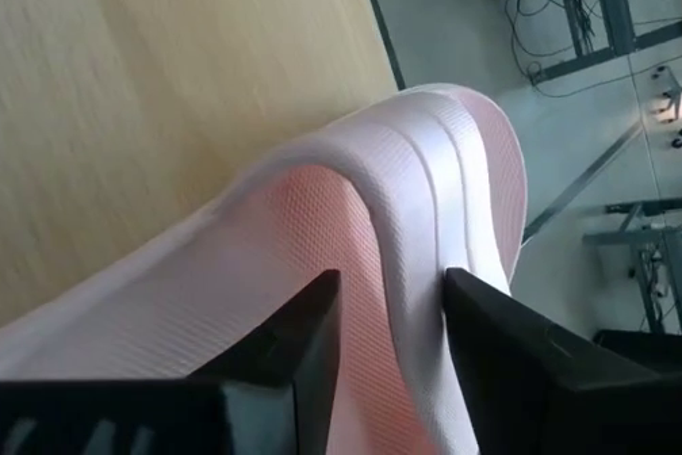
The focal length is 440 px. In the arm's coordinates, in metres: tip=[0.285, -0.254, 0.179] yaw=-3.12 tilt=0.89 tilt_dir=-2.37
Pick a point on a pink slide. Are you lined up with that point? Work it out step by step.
Pink slide: at (382, 199)
Spot straight below the gripper: (400, 287)
Gap right in the image: about -0.018 m
Gap up in the image: about 0.017 m
Image right, in the arm's axes = (cos(yaw), sin(yaw)) = (cos(-3.12), sin(-3.12)) = (-1.000, -0.022)
Image up, in the arm's axes = (-sin(yaw), cos(yaw)) = (0.022, -1.000)
Move = gap right * image right + gap up * image up = -0.018 * (-1.000, -0.022) + 0.017 * (0.022, -1.000) = (0.018, -0.017) m
New position = tip + move = (0.285, -0.254) + (0.018, -0.017) = (0.303, -0.271) m
Distance to move = sqrt(0.018^2 + (-0.017)^2) = 0.025 m
Lined up (within 0.02 m)? 0.025 >= 0.02, so no
